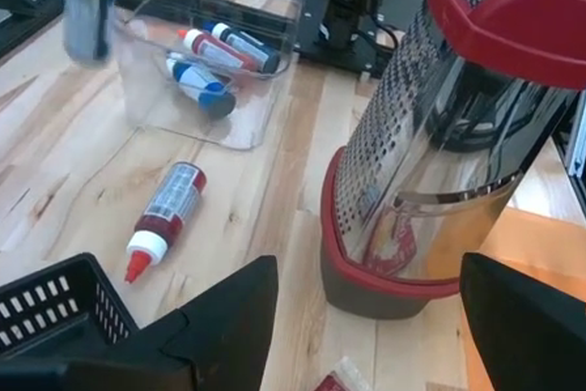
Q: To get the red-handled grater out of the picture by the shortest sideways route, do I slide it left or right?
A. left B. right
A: B.
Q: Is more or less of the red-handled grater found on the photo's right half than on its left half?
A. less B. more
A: B.
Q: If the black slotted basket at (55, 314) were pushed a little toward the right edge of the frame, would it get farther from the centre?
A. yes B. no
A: B.
